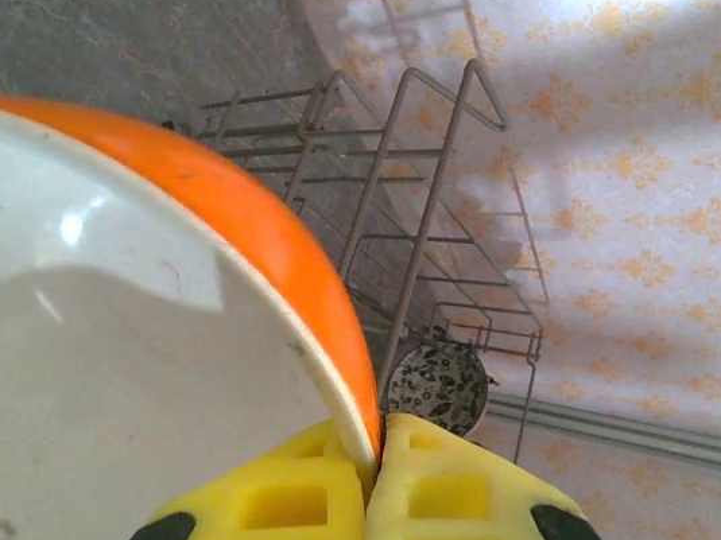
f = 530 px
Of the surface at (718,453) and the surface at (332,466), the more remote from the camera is the surface at (718,453).
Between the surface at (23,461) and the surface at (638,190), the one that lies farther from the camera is the surface at (638,190).
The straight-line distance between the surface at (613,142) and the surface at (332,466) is 0.492 metres.
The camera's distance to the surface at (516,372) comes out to 0.852 metres.
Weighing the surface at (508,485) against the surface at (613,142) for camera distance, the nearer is the surface at (508,485).
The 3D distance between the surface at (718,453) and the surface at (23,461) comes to 0.861 metres.
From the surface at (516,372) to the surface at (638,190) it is 0.422 metres.
